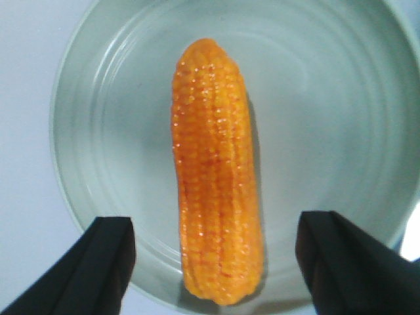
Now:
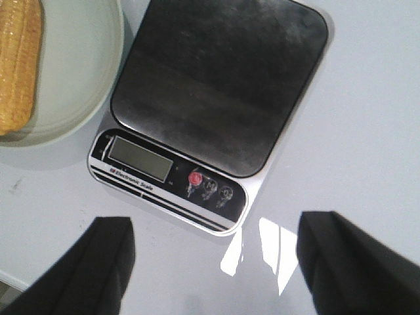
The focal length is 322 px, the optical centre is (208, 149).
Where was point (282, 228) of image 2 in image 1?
out of view
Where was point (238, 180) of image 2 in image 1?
out of view
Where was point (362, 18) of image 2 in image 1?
out of view
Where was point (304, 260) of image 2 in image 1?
on the gripper
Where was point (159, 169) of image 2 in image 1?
out of view
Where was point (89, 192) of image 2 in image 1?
out of view
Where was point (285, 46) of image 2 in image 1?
out of view
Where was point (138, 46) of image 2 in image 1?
out of view
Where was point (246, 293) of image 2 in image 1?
out of view
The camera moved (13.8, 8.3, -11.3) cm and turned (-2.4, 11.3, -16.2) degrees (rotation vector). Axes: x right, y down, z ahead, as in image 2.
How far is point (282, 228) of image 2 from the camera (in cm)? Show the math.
Same point in image 1: out of view, so can't triangulate
Depth by eye: about 29.9 cm
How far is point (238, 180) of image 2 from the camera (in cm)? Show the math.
Same point in image 1: out of view, so can't triangulate
Depth by eye: about 27.3 cm
